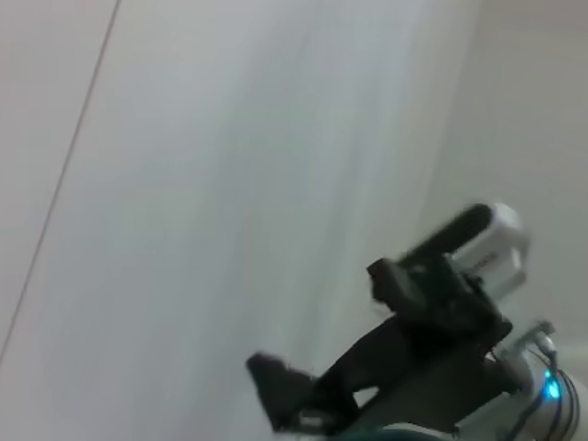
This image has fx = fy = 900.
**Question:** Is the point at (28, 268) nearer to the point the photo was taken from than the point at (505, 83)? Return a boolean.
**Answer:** True

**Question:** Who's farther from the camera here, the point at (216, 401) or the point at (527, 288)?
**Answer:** The point at (527, 288), it's more distant.

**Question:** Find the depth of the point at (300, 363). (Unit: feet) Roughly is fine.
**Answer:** The point at (300, 363) sits about 4 feet away.

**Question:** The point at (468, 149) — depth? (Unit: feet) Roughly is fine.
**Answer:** About 6 feet from the camera.

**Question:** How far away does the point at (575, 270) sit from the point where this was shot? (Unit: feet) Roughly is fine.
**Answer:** It's about 5 feet away.

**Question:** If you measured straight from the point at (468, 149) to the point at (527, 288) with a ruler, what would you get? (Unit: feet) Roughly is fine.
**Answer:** About 1 foot, straight-line.

